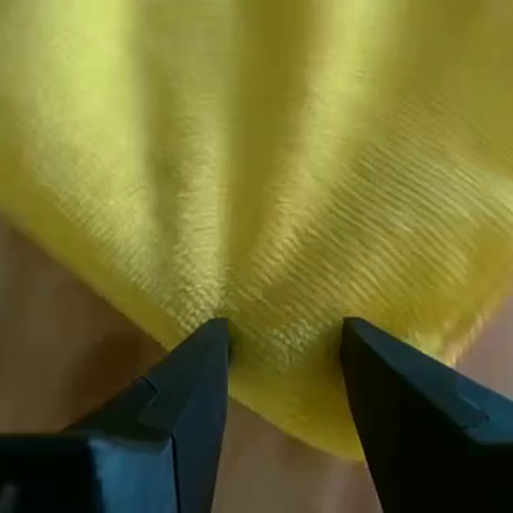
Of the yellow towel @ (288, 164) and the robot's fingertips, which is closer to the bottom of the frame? the robot's fingertips
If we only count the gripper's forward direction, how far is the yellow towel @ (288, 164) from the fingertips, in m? about 0.022m
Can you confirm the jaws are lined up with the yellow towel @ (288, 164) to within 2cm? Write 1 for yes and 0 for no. 0
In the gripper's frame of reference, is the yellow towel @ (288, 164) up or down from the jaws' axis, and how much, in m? 0.037m up
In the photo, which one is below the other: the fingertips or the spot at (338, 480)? the spot at (338, 480)
